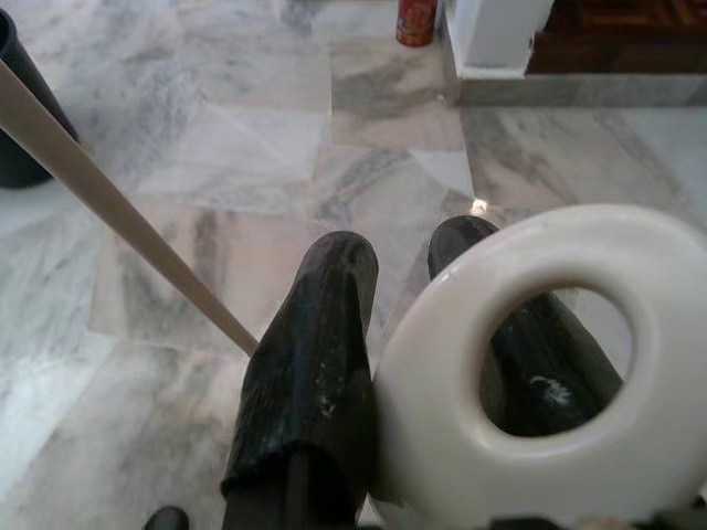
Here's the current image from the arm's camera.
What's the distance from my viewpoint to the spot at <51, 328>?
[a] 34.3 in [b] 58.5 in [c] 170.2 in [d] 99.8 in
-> a
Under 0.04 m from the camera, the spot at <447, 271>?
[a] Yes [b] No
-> b
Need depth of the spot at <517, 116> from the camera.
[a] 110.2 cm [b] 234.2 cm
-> a
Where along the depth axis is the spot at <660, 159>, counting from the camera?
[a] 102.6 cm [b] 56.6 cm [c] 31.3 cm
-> a
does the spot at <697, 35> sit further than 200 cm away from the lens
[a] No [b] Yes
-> a
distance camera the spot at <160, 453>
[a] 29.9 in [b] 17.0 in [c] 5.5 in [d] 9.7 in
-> a
